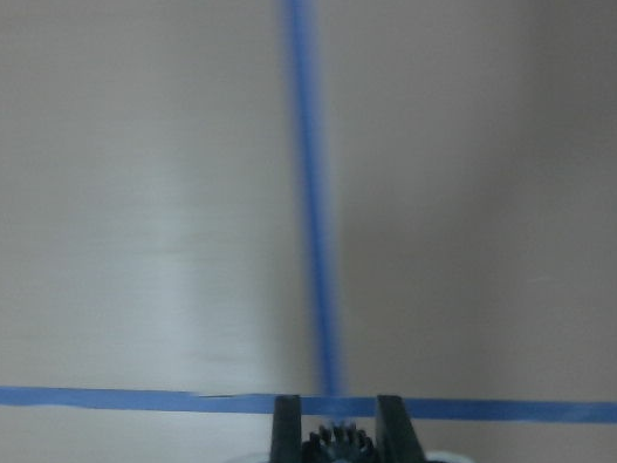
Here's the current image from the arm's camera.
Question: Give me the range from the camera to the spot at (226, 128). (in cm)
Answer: The spot at (226, 128) has a depth from the camera of 22.6 cm.

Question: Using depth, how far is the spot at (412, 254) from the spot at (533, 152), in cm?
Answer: The Euclidean distance from the spot at (412, 254) to the spot at (533, 152) measures 6.3 cm.

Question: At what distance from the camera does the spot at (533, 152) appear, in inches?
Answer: The spot at (533, 152) has a depth from the camera of 8.6 in.

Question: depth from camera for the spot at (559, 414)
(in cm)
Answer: The spot at (559, 414) sits 23.7 cm from the camera.

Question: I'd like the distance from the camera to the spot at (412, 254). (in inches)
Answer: The spot at (412, 254) is at a depth of 9.0 in.

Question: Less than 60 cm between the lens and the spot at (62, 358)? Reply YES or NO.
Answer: YES

